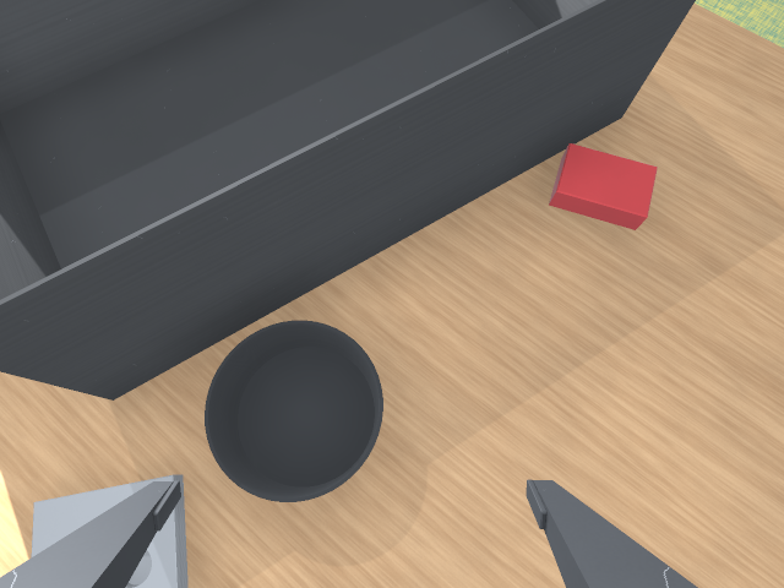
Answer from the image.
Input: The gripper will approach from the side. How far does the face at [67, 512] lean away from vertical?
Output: about 90 degrees
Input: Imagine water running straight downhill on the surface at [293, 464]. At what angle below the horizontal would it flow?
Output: about 0 degrees
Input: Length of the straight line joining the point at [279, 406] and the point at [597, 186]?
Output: about 216 mm
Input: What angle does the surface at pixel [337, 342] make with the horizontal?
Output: about 83 degrees
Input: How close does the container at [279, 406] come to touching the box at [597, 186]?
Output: about 147 mm
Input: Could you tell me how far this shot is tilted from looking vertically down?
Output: about 20 degrees
